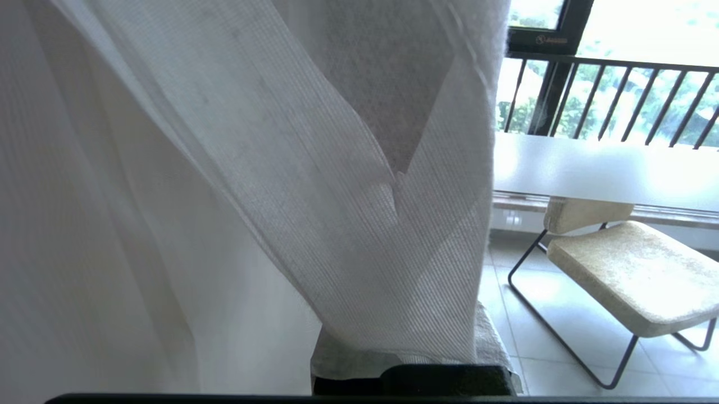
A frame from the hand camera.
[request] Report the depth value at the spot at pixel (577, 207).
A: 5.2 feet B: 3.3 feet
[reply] A: 5.2 feet
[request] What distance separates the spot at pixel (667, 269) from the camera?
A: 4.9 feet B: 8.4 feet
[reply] A: 4.9 feet
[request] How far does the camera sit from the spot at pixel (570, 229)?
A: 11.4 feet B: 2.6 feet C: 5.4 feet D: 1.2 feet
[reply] C: 5.4 feet
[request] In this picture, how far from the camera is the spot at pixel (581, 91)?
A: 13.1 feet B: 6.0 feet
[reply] B: 6.0 feet
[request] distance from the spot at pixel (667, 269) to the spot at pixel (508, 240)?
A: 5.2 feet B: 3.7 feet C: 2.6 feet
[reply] C: 2.6 feet
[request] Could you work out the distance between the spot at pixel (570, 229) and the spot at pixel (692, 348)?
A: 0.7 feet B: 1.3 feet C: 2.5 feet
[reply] C: 2.5 feet
